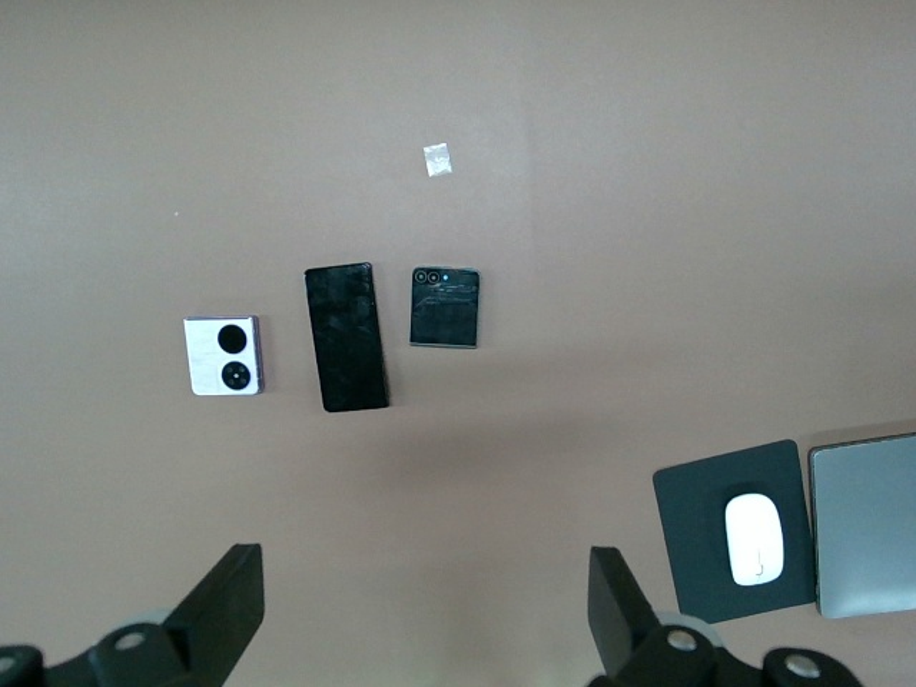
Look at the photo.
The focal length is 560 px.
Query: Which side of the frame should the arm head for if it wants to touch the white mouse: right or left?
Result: right
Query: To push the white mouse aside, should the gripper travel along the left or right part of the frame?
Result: right
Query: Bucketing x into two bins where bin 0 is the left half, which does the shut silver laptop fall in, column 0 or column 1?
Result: column 1
